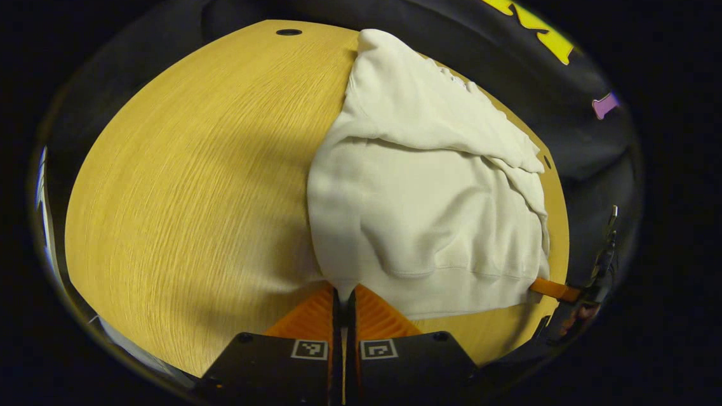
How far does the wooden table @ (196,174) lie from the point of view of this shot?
approximately 0.122 meters
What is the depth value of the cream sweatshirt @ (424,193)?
approximately 0.177 meters
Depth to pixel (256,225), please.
approximately 0.129 meters
